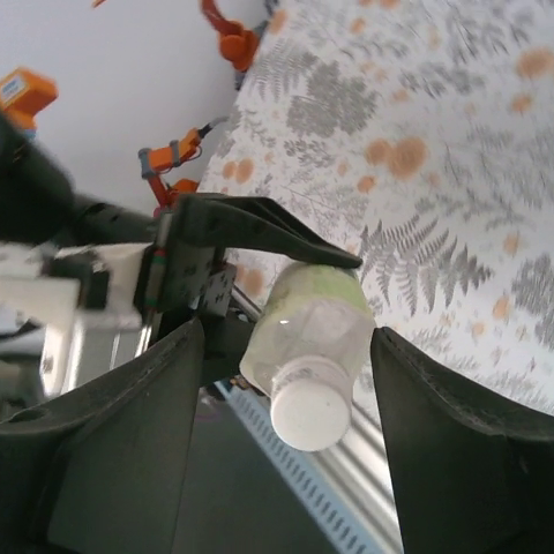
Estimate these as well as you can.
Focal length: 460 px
Prompt: how wide is the white cap seen at (311,391), more than 6 centimeters? (yes/no)
Response: no

